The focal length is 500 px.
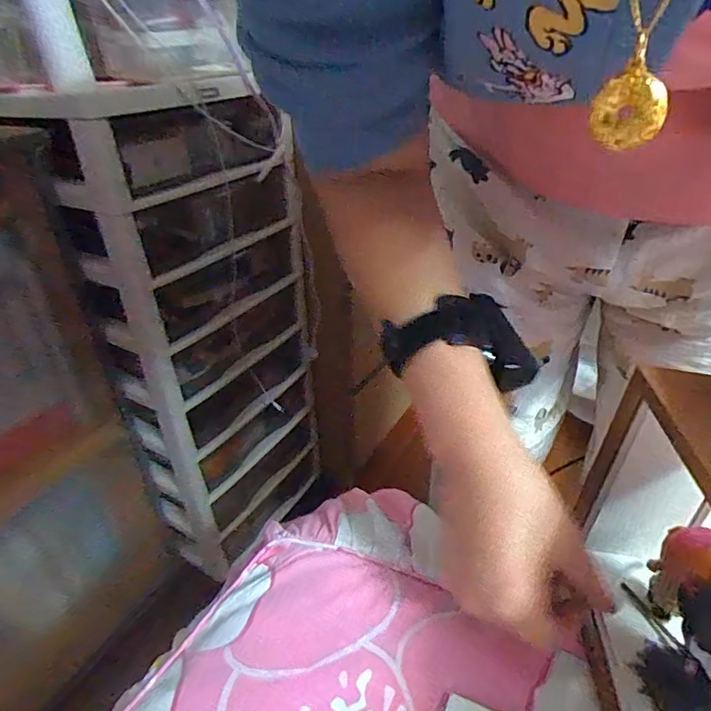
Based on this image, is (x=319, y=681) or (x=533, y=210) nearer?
(x=319, y=681)

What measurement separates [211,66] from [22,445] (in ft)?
1.798

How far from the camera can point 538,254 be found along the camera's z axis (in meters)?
0.415

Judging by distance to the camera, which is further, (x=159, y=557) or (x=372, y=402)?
(x=372, y=402)

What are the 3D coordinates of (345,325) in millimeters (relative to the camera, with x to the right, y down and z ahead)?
(-20, -62, 1025)

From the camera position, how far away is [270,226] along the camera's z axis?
2.574ft

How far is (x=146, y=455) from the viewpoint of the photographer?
2.589 ft

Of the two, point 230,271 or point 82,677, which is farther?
point 82,677

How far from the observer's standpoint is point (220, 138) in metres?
0.635

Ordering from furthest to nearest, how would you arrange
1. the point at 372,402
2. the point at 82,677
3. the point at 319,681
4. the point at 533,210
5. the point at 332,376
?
the point at 372,402 > the point at 332,376 > the point at 82,677 > the point at 533,210 > the point at 319,681

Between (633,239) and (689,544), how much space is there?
0.759 feet

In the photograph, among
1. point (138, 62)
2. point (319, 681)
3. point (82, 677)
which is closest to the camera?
point (319, 681)

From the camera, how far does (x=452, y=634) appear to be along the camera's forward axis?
31.1 cm

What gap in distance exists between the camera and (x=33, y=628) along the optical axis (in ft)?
2.394

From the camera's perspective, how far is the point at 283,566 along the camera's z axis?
36.6 cm

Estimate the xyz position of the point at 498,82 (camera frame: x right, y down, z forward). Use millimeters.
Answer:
(73, -138, 254)

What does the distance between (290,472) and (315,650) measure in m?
0.736

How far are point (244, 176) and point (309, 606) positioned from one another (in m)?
0.556

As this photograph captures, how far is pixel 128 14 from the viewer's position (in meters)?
0.565

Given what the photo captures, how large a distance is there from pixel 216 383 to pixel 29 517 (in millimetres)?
289

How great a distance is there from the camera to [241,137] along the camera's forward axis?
2.190 feet

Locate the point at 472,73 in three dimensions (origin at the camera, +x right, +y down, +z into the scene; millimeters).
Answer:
(60, -145, 258)

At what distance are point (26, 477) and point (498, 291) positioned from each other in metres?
0.642
